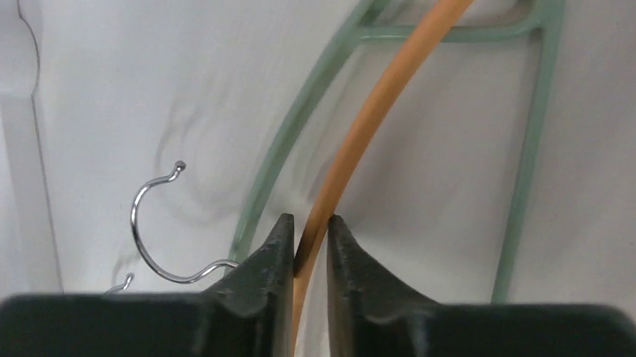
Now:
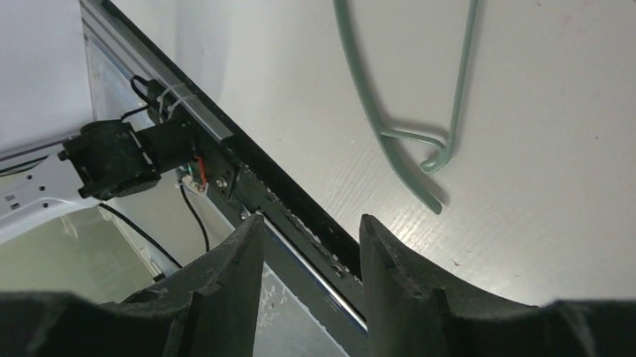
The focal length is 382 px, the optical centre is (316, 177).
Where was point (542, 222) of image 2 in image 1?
out of view
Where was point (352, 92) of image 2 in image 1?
out of view
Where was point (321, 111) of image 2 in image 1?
out of view
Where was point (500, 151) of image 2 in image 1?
out of view
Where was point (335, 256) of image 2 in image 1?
out of view
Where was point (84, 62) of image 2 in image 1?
out of view
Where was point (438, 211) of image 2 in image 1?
out of view
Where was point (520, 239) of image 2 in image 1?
out of view
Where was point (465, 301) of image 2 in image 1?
on the gripper
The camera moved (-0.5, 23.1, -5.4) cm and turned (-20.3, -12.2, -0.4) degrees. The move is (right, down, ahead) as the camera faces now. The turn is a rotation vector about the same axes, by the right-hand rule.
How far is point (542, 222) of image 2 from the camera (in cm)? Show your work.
In image 1: out of view, so can't triangulate
Estimated depth ≈ 25.6 cm
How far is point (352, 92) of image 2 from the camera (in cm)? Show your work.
In image 1: out of view, so can't triangulate
Estimated depth ≈ 32.2 cm
